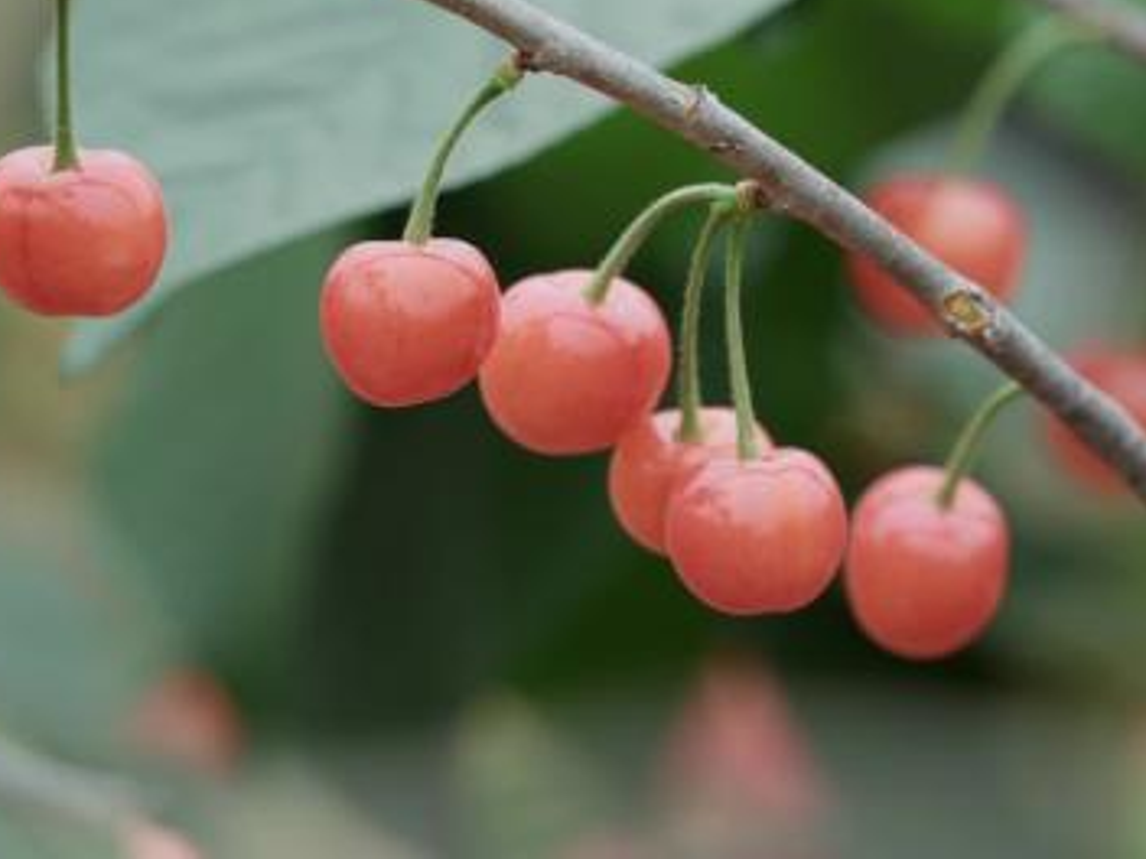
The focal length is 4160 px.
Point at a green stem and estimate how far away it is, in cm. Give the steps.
Location: (695, 323)
Edge pixels: (682, 440), (711, 206)
Size in the image = √((711 − 682)² + (440 − 206)²) = 236 px
True size ≈ 1.5 cm
Distance from the camera = focal length × true size / size in the image = 4160 × 1.5 / 236 = 26.4 cm
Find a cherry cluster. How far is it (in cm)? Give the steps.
Location: (691, 450)
Edge pixels: (340, 261), (1004, 541)
Size in the image = √((1004 − 340)² + (541 − 261)²) = 721 px
True size ≈ 4.5 cm
Distance from the camera = focal length × true size / size in the image = 4160 × 4.5 / 721 = 26.0 cm
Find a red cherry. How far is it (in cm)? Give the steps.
Location: (574, 362)
Edge pixels: (493, 418), (656, 304)
Size in the image = √((656 − 493)² + (418 − 304)²) = 199 px
True size ≈ 1.2 cm
Distance from the camera = focal length × true size / size in the image = 4160 × 1.2 / 199 = 25.1 cm
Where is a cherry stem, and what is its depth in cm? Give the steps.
Location: (737, 336)
Edge pixels: (734, 213), (743, 460)
Size in the image = √((743 − 734)² + (460 − 213)²) = 247 px
True size ≈ 1.5 cm
Distance from the camera = focal length × true size / size in the image = 4160 × 1.5 / 247 = 25.3 cm
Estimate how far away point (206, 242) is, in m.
0.28
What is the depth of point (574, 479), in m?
0.41
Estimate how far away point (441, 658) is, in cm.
41.6
